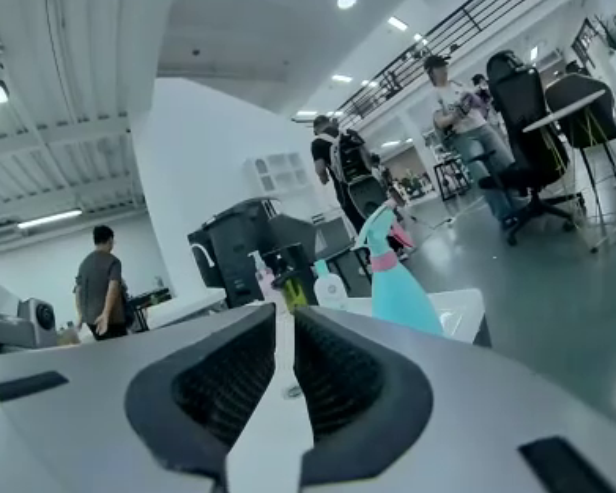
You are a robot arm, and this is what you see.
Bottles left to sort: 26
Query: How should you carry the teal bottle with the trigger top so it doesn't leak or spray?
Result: Upright, without squeezing the trigger
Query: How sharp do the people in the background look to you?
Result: Somewhat blurry and grainy
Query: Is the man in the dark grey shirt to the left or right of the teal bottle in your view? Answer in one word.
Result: Left
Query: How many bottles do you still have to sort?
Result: You still have 26 bottles to sort.
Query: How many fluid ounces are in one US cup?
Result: 8 fluid ounces
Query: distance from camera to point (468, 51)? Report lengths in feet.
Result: 10.9 feet
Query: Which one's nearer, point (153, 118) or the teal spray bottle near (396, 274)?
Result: the teal spray bottle near (396, 274)
